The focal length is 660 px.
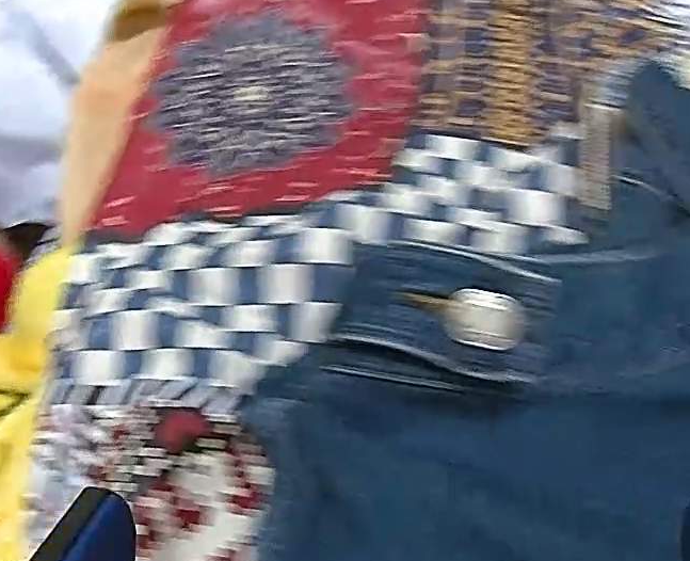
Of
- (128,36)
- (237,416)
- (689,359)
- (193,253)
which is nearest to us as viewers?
(689,359)

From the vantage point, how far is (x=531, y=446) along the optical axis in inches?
7.59

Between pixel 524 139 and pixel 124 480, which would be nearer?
pixel 124 480

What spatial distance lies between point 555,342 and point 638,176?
0.237 ft

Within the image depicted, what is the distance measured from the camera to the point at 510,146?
292mm

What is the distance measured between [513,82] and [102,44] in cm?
29.1

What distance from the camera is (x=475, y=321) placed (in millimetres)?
206

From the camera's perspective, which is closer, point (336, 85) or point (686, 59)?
point (686, 59)

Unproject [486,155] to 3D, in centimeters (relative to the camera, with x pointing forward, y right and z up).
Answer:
(28.9, 6.4, 5.7)

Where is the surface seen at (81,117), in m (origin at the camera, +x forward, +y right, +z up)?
(0.372, -0.163, 0.100)

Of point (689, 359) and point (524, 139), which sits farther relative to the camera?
point (524, 139)

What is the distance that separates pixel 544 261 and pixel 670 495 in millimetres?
98

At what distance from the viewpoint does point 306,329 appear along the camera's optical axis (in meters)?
0.243

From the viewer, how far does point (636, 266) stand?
0.716ft

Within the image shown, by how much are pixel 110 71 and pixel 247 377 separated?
262 millimetres

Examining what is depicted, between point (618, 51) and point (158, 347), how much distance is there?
0.980 ft

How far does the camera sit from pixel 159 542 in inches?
7.81

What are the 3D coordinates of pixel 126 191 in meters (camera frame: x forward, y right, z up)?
(0.324, -0.113, 0.046)

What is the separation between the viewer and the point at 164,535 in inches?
7.91

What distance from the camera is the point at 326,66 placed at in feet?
1.216

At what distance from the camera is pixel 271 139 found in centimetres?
34.9

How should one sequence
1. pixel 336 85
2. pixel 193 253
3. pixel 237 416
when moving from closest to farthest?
pixel 237 416, pixel 193 253, pixel 336 85

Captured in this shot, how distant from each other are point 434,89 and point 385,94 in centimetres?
2.8
